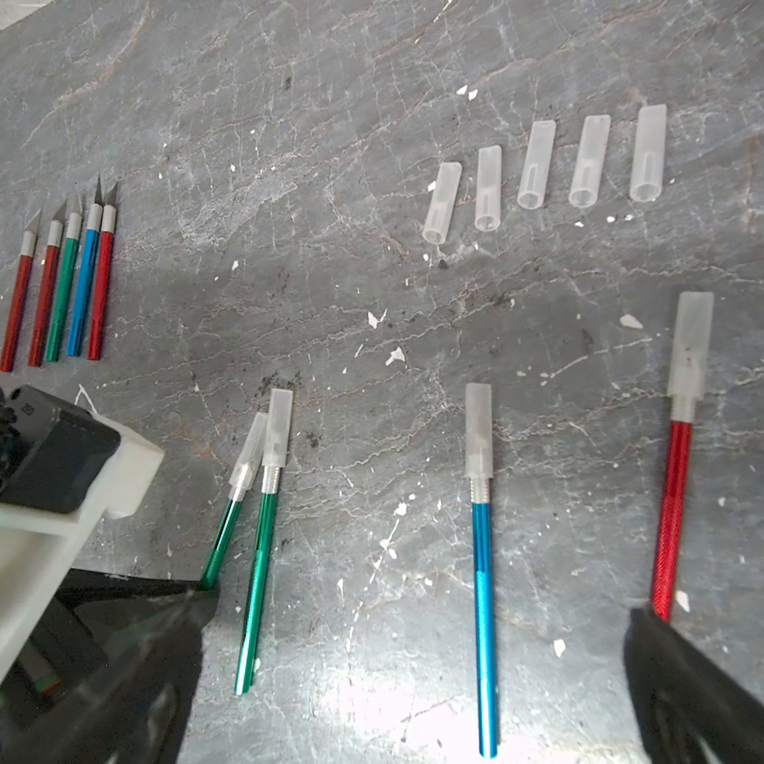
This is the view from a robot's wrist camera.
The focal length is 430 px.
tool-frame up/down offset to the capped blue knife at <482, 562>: Down by 6 centimeters
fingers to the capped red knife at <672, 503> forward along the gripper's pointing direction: 7 centimeters
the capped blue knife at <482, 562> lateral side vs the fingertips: Right
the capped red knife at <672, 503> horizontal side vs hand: Right
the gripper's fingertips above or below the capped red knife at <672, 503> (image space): Below
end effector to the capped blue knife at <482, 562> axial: 7 centimeters
